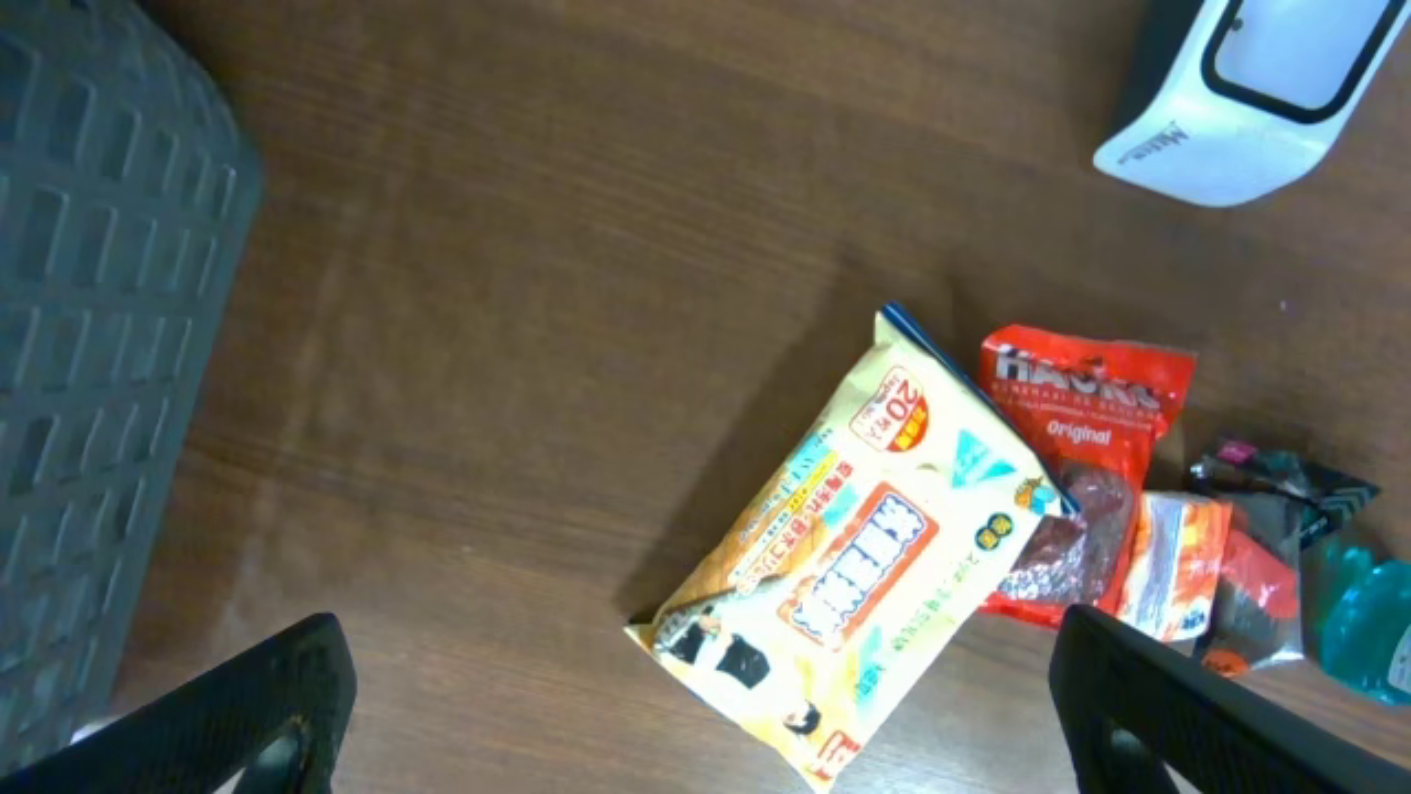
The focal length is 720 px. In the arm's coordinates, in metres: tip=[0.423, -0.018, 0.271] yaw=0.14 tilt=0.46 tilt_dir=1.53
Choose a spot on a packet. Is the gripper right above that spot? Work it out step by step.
Packet: pixel (874, 541)
Where the gripper would land: (657, 458)
Offset right in the image ≈ 0.104 m
Offset up in the image ≈ -0.035 m
Image right, in the arm's axes = (cos(yaw), sin(yaw)) = (cos(0.14), sin(0.14)) = (0.990, 0.140)
Image up, in the arm's axes = (-sin(yaw), cos(yaw)) = (-0.140, 0.990)
Move = offset right × image right + offset up × image up = 0.104 × (0.990, 0.140) + (-0.035) × (-0.140, 0.990) = (0.108, -0.020) m
Goal = tip + move = (0.423, -0.018) + (0.108, -0.020) = (0.531, -0.038) m
Length of the move = √(0.108² + (-0.020)²) = 0.110 m
Lined up (within 0.02 m)? 0.110 ≥ 0.02, so no
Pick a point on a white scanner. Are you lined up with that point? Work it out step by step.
White scanner: pixel (1257, 67)
Where the gripper would land: (657, 458)
Offset right in the image ≈ 0.271 m
Offset up in the image ≈ 0.188 m
Image right, in the arm's axes = (cos(yaw), sin(yaw)) = (cos(0.14), sin(0.14)) = (0.990, 0.140)
Image up, in the arm's axes = (-sin(yaw), cos(yaw)) = (-0.140, 0.990)
Move = offset right × image right + offset up × image up = 0.271 × (0.990, 0.140) + 0.188 × (-0.140, 0.990) = (0.242, 0.224) m
Goal = tip + move = (0.423, -0.018) + (0.242, 0.224) = (0.665, 0.206) m
Length of the move = √(0.242² + 0.224²) = 0.330 m
Lined up (within 0.02 m)? 0.330 ≥ 0.02, so no
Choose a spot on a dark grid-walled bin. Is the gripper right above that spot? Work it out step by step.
Dark grid-walled bin: pixel (128, 166)
Where the gripper would land: (657, 458)
Offset right in the image ≈ -0.181 m
Offset up in the image ≈ 0.108 m
Image right, in the arm's axes = (cos(yaw), sin(yaw)) = (cos(0.14), sin(0.14)) = (0.990, 0.140)
Image up, in the arm's axes = (-sin(yaw), cos(yaw)) = (-0.140, 0.990)
Move = offset right × image right + offset up × image up = -0.181 × (0.990, 0.140) + 0.108 × (-0.140, 0.990) = (-0.194, 0.082) m
Goal = tip + move = (0.423, -0.018) + (-0.194, 0.082) = (0.229, 0.064) m
Length of the move = √((-0.194)² + 0.082²) = 0.211 m
Lined up (within 0.02 m)? 0.211 ≥ 0.02, so no
